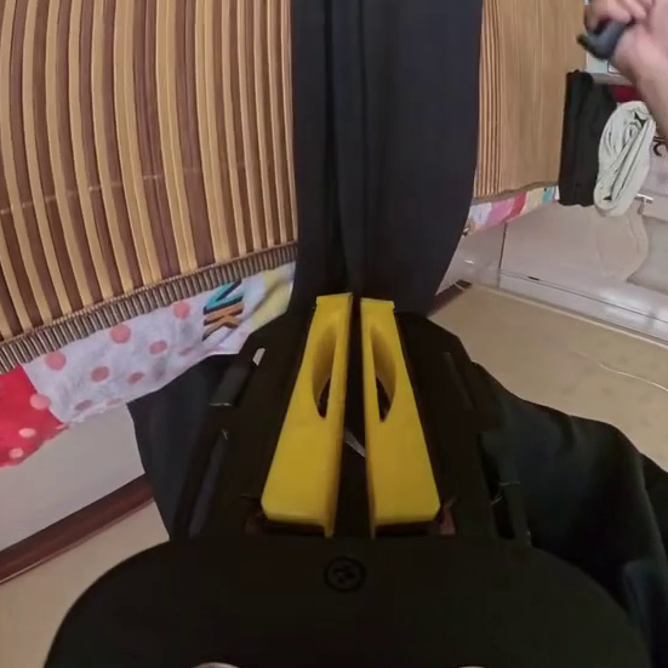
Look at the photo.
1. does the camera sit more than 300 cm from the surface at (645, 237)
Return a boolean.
false
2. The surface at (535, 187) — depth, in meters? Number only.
0.602
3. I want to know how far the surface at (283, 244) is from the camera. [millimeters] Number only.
206
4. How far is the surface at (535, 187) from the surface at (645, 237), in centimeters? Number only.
192.2
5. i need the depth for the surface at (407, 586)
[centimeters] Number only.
4.7
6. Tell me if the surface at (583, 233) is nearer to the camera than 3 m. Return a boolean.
true
